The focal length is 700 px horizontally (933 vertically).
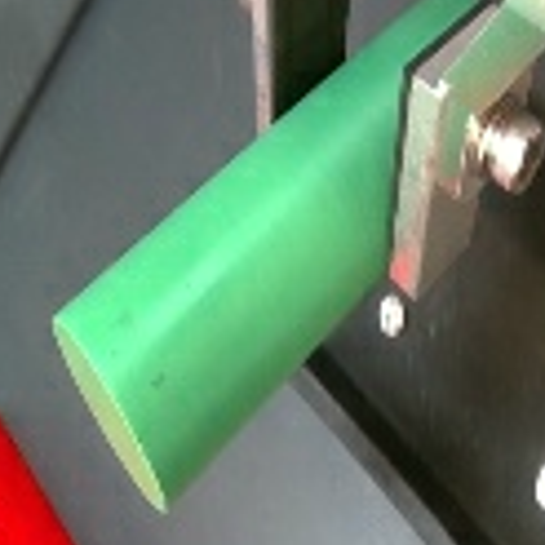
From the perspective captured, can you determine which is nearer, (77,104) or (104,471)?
(104,471)

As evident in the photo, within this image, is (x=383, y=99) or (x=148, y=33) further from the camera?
(x=148, y=33)

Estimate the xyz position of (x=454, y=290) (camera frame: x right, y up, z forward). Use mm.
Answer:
(69, -5, 262)

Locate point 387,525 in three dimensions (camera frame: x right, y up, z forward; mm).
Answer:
(45, -74, 264)

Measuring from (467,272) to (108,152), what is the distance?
197 mm

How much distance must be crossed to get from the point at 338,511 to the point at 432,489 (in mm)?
55

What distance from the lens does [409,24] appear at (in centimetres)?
16.4

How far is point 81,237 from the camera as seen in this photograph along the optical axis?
0.367 metres

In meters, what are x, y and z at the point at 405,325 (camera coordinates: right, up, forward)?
(0.052, -0.016, 0.268)

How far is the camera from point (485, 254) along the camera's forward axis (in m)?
0.258

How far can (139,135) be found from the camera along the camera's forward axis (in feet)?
1.181

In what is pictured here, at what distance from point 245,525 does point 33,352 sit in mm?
145

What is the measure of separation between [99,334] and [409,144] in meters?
0.063

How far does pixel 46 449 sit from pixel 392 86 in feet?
0.858

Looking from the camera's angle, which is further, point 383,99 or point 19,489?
point 19,489

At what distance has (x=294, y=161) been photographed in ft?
0.479

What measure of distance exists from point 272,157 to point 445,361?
136 millimetres

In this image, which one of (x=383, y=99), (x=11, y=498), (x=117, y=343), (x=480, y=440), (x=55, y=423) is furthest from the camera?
(x=55, y=423)

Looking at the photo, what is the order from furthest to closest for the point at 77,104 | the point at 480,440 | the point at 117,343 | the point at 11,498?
the point at 77,104, the point at 11,498, the point at 480,440, the point at 117,343

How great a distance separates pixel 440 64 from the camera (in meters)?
0.122

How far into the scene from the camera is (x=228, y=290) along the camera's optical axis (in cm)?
13.5

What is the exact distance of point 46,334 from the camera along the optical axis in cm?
36.6

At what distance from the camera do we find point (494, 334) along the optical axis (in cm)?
25.1
